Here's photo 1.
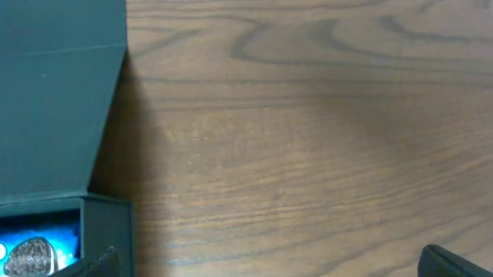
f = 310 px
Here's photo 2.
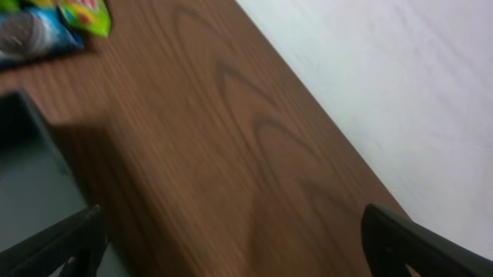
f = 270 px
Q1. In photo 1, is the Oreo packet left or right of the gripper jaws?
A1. Left.

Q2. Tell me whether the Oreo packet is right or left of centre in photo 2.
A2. Left.

